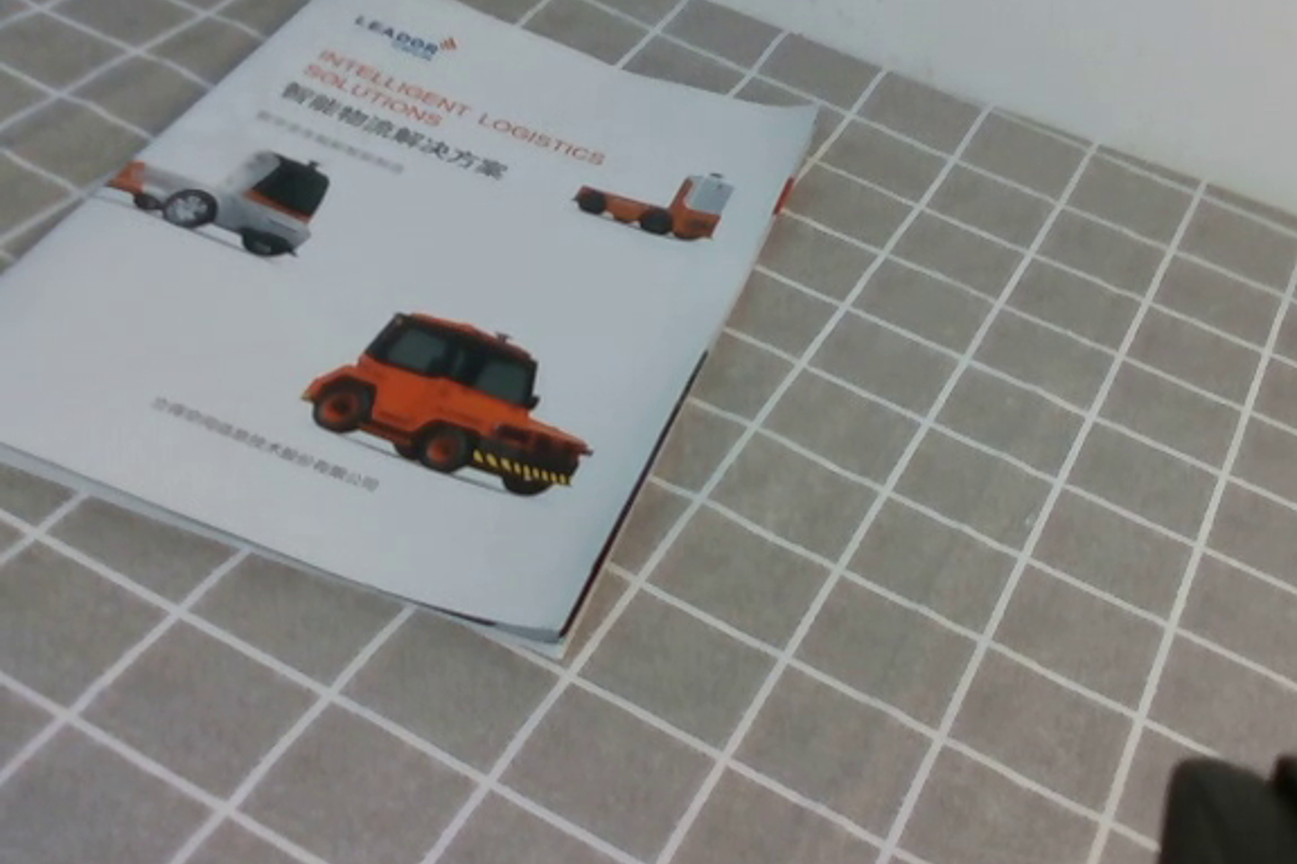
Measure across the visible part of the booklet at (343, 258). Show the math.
Real span ≈ 21.7 cm
Edges: (114, 176), (689, 383)
Span in the image = sqrt((689 - 114)^2 + (383 - 176)^2) = 611 px
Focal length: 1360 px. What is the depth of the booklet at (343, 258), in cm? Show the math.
Distance from the camera = focal length * real span / span in the image = 1360 * 21.7 / 611 = 48.3 cm
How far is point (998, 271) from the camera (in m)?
0.538
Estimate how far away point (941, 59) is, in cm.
61.5
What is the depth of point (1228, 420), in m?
0.502
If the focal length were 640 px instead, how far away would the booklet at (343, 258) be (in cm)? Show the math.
Distance from the camera = focal length * real span / span in the image = 640 * 21.7 / 611 = 22.7 cm
